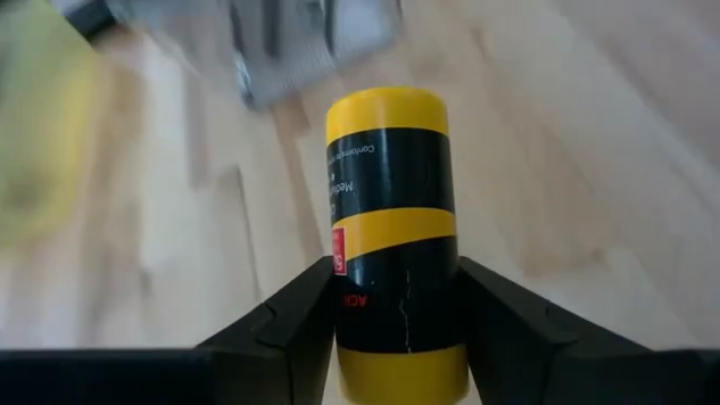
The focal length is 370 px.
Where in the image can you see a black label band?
[394, 171]

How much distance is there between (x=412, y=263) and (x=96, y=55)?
488 millimetres

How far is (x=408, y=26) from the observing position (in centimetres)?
25.6

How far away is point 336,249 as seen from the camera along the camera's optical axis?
0.297ft

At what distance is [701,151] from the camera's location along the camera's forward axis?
159mm

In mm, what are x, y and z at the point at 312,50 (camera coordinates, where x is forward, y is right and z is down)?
(278, -36, -114)

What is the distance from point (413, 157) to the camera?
0.09 m

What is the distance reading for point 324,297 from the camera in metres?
0.08

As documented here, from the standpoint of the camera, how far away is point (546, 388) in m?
0.06

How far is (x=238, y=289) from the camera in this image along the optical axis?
0.21 meters

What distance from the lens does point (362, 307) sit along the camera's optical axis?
0.08 m

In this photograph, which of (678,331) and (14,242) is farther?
(14,242)

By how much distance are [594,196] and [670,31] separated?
0.333 ft

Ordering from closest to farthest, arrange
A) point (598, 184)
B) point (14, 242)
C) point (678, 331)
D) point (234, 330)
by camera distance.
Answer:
point (234, 330) → point (678, 331) → point (598, 184) → point (14, 242)

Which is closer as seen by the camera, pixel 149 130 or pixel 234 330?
pixel 234 330

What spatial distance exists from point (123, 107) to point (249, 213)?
8.33 inches

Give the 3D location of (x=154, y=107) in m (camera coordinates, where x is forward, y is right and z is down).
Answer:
(0.327, -0.183, -0.084)

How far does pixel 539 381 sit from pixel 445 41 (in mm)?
223
